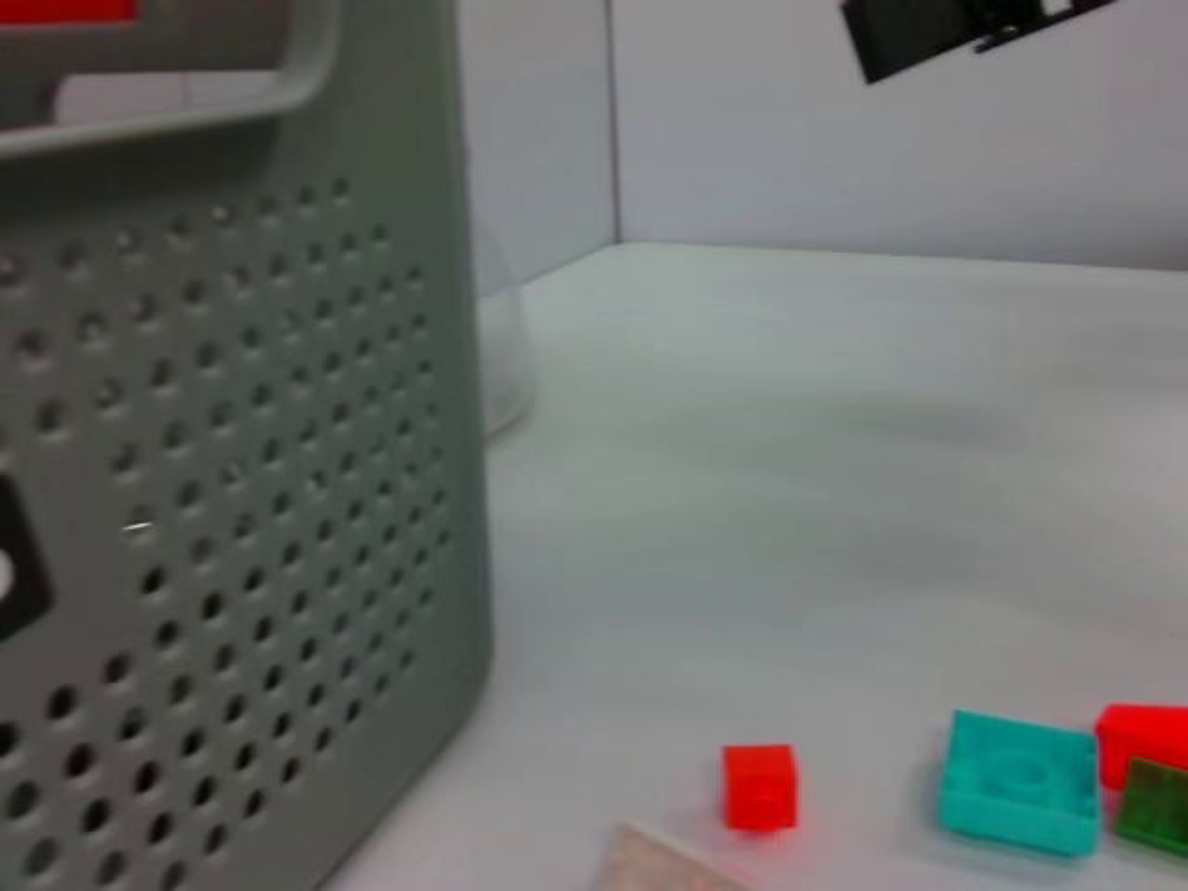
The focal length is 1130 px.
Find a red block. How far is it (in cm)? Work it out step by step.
Position in the image: (761, 771)
Edge pixels: (758, 748), (761, 831)
Size in the image = √((761 − 758)² + (831 − 748)²) = 83 px
Actual size ≈ 1.8 cm
Distance from the camera = focal length × actual size / size in the image = 1130 × 1.8 / 83 = 24.5 cm
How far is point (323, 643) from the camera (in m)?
0.220
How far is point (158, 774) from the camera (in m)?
0.184
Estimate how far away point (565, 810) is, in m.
0.261
